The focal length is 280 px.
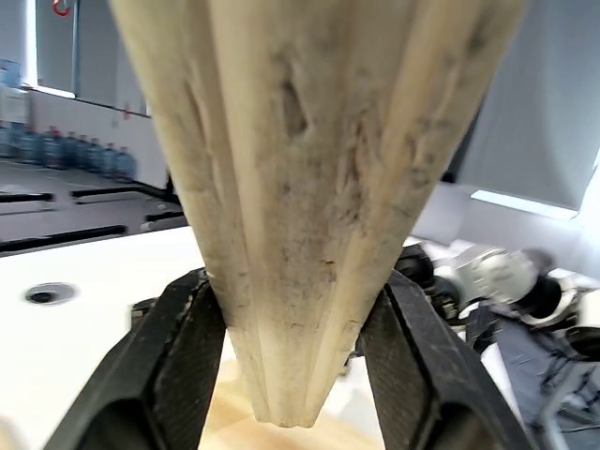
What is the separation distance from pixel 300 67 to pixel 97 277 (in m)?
0.491

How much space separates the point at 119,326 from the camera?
13.45 inches

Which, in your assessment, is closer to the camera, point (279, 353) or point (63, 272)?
point (279, 353)

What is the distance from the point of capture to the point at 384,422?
7.0 centimetres

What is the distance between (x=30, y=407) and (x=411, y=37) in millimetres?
344

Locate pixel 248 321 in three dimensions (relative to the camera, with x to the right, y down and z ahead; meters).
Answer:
(-0.014, 0.021, 0.078)

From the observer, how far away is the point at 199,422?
0.229 ft

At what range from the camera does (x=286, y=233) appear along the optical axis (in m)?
0.056

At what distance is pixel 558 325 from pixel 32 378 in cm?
56.1

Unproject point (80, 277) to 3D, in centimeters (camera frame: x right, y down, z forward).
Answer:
(-31.6, 4.7, 40.9)

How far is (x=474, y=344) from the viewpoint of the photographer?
0.218 m

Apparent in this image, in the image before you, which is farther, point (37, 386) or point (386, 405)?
point (37, 386)

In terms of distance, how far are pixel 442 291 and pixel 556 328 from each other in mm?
182

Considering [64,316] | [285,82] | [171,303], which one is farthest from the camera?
[64,316]

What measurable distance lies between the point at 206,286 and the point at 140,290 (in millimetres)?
409

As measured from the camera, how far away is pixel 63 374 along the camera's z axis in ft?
0.870

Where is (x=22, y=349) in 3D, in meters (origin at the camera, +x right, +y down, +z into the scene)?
(-0.276, 0.103, 0.277)

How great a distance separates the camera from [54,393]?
0.246m

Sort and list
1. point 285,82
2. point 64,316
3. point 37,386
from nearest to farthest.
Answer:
point 285,82 < point 37,386 < point 64,316

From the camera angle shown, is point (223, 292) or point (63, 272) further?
point (63, 272)

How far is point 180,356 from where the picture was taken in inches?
2.36

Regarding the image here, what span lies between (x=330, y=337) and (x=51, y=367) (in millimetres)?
321

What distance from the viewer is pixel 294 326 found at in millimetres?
78
